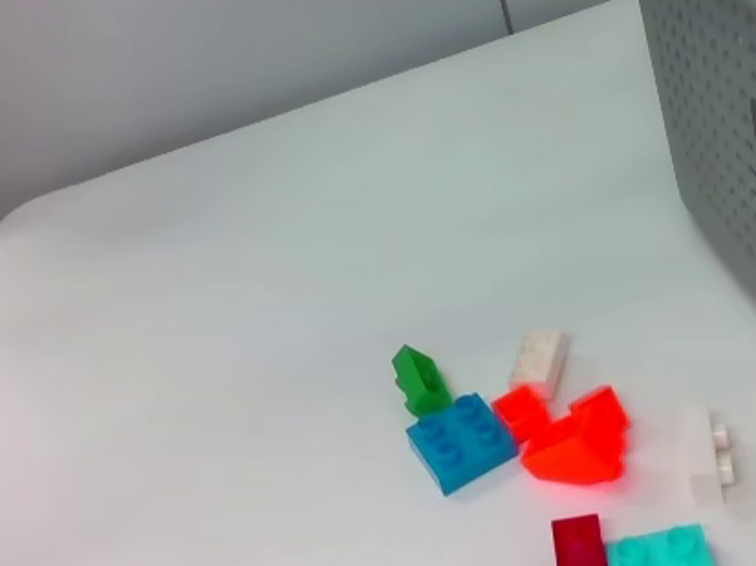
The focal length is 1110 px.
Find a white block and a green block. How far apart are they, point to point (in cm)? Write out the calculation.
White block: pixel (540, 358), depth ≈ 43.5 cm
Green block: pixel (418, 380), depth ≈ 43.5 cm
Difference in the image plane ≈ 4.9 cm
Depth difference = 43.5 − 43.5 = 0.0 cm
Straight-line distance = √(difference in the image plane² + depth difference²) = √(4.9² + 0.0²) = 4.9 cm
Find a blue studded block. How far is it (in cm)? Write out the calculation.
Location: (460, 440)
Opposite edges: (424, 463), (498, 419)
Apparent span = √((498 − 424)² + (463 − 419)²) = 86 px
Actual span ≈ 3.1 cm
Depth = focal length × actual span ÷ apparent span = 1110 × 3.1 ÷ 86 = 40.0 cm
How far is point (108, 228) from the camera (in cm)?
64.1
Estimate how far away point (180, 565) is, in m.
0.409
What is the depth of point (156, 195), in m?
0.661
